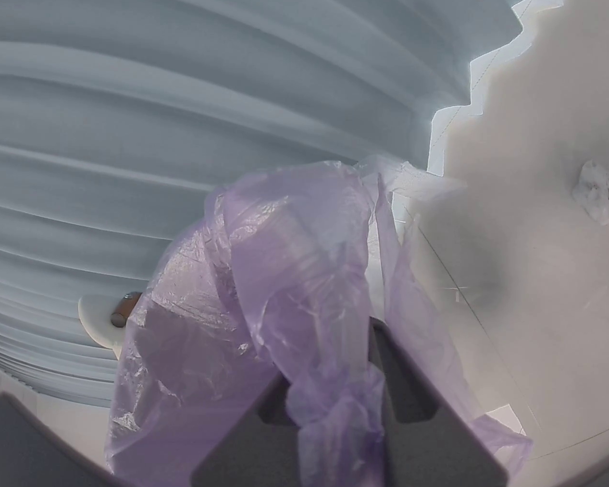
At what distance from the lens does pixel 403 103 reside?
52.5 cm

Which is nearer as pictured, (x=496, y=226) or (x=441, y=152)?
(x=496, y=226)

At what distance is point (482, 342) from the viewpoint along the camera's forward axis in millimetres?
456

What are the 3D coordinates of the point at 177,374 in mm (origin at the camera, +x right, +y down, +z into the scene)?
(-96, 99, 171)

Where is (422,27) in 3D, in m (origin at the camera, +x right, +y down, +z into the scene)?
(0.232, -0.449, 0.359)

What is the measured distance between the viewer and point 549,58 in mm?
278

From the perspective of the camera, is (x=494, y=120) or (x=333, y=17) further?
(x=494, y=120)

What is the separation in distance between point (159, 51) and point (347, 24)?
12.56 inches

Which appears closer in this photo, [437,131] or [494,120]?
[494,120]

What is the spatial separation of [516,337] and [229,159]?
0.713 meters

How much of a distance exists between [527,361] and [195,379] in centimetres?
56.2

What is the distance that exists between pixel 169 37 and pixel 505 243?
752mm

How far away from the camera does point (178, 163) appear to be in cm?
47.3

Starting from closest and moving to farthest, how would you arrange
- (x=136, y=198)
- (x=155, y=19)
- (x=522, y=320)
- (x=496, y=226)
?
1. (x=155, y=19)
2. (x=522, y=320)
3. (x=496, y=226)
4. (x=136, y=198)

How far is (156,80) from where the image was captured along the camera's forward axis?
336 mm

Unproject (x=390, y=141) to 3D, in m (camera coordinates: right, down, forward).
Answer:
(0.199, -0.239, 0.531)

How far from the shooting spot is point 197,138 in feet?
1.563

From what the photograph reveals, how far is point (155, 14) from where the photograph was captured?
277 millimetres

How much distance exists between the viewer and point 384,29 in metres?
0.322

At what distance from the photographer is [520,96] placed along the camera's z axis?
0.364 meters

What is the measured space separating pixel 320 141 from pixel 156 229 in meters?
0.459

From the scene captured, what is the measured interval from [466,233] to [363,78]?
0.445m

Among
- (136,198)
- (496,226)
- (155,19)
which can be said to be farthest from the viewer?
(136,198)
